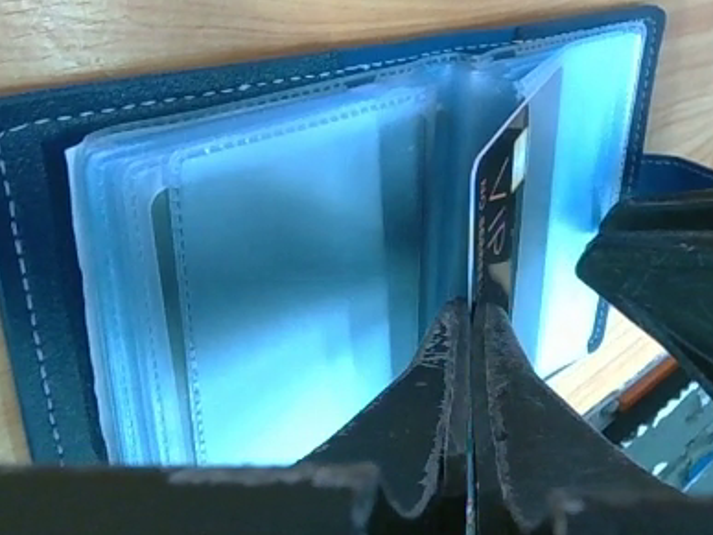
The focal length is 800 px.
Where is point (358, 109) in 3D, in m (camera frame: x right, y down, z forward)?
(0.001, -0.028, 0.144)

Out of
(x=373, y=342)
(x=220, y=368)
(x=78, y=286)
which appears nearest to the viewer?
(x=78, y=286)

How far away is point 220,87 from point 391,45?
1.38 inches

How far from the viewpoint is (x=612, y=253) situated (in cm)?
17.6

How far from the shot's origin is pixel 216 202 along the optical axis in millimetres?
134

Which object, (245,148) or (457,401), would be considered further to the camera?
(245,148)

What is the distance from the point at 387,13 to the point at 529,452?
9.0 centimetres

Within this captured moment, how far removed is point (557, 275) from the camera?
0.208 meters

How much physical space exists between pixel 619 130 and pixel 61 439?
0.481 ft

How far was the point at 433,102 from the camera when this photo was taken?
156 mm

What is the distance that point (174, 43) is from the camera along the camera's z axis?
121 millimetres

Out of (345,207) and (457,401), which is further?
(345,207)

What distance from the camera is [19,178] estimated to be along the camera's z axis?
0.114m

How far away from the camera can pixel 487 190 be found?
0.486ft

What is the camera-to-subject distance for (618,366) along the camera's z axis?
0.263 m

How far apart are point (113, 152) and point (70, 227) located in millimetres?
13

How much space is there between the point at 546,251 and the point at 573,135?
3.1 centimetres

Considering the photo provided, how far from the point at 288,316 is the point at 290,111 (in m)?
0.040

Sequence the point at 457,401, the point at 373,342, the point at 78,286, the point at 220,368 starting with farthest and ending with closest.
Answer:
the point at 373,342
the point at 220,368
the point at 78,286
the point at 457,401

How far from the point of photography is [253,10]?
0.126 metres

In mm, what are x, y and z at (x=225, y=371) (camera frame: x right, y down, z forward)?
(-23, 19, 149)

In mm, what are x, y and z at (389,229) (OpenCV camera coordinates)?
(7, -8, 163)
